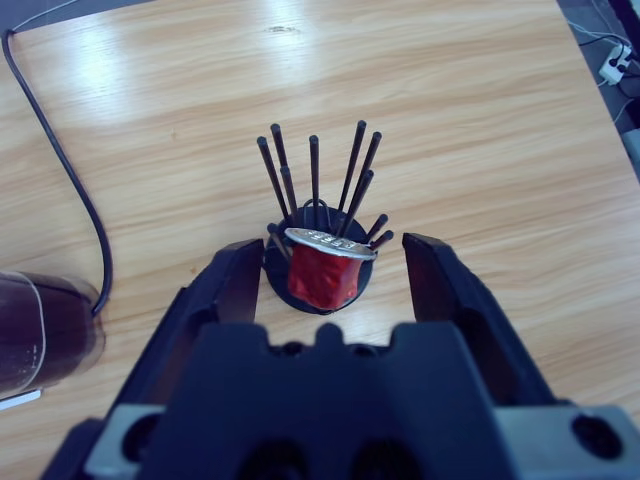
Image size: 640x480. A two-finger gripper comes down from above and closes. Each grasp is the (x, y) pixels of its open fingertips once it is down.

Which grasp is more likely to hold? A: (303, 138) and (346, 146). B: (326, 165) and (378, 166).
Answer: B

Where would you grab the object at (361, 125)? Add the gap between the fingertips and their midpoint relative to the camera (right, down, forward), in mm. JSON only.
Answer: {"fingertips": [[334, 156], [371, 164]], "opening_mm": 27, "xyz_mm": [18, -67, 213]}

